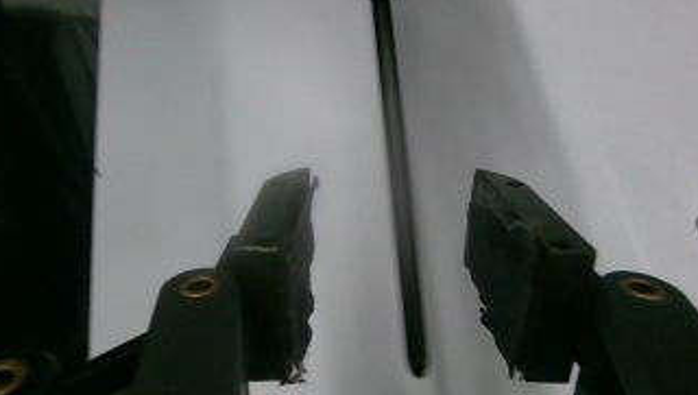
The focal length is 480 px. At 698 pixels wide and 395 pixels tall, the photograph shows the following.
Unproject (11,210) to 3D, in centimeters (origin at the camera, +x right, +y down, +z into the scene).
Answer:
(-14.9, 0.6, 20.7)

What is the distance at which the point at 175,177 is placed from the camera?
9.25 inches

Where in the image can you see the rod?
[384, 66]

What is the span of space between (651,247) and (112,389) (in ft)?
0.914

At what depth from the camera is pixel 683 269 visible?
0.259 m

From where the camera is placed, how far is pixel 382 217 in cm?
24.4

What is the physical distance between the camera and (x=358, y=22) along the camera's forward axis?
0.288 m

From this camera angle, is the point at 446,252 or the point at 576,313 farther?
the point at 446,252

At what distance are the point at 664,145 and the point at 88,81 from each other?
35.1 cm

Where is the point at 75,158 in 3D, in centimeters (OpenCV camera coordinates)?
(-15.9, -2.3, 27.1)

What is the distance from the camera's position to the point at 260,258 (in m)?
0.074

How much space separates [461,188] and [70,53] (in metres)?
0.244

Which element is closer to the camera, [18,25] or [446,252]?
[446,252]

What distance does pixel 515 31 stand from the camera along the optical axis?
1.000 ft

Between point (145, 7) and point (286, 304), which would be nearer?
point (286, 304)

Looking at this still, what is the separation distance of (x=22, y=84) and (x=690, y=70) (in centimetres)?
41.8

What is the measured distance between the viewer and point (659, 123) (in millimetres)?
295

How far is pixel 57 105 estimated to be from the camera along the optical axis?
273 millimetres
